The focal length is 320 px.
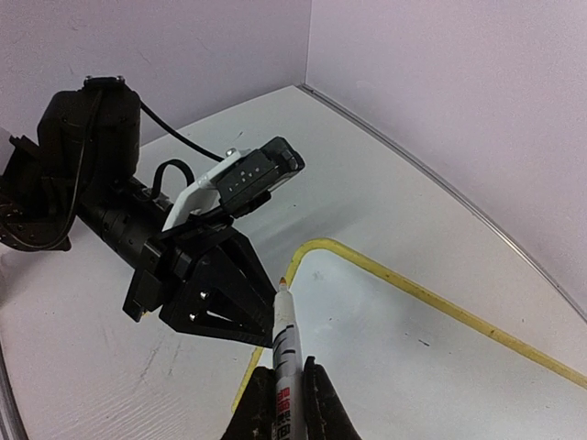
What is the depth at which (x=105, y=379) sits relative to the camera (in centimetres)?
28.7

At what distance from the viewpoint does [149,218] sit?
205 millimetres

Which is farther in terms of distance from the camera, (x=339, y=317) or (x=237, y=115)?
(x=237, y=115)

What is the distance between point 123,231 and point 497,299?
45.2cm

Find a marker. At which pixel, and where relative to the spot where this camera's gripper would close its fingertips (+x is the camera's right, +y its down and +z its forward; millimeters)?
(283,331), offset (-4, -11, 15)

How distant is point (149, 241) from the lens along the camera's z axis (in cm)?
16.9

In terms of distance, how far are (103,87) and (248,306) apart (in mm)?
175

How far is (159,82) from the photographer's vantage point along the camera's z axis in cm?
49.7

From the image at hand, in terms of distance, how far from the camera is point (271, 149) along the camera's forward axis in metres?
0.182

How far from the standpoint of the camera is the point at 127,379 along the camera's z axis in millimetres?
291

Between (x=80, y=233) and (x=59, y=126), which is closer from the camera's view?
(x=59, y=126)

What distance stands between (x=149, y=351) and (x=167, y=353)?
0.022 metres

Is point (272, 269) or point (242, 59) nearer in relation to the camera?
point (272, 269)

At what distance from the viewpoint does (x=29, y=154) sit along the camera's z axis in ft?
0.584

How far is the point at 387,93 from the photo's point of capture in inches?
21.54

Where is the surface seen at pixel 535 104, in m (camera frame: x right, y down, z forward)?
(0.348, -0.163, 0.329)

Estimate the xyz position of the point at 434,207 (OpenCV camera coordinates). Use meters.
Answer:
(0.233, -0.021, 0.465)

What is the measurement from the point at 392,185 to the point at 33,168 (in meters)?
0.474
